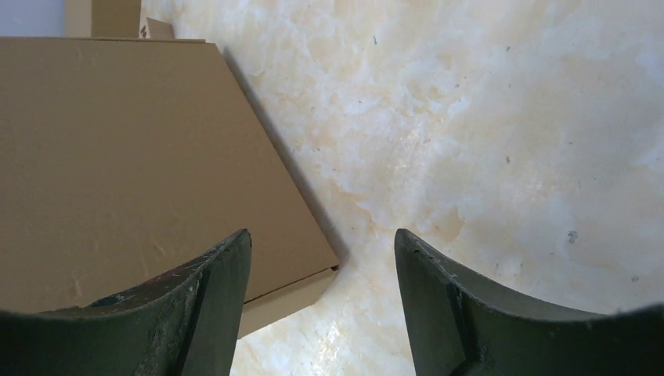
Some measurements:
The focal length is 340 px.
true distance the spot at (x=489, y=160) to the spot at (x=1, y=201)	10.4 inches
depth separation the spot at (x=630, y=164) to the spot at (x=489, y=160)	1.5 inches
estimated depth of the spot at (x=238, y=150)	10.2 inches
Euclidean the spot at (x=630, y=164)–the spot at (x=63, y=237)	10.8 inches
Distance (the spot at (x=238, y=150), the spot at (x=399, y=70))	5.2 inches
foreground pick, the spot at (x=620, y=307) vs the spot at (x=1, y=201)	The spot at (x=620, y=307)
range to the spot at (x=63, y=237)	7.2 inches
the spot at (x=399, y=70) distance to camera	8.1 inches
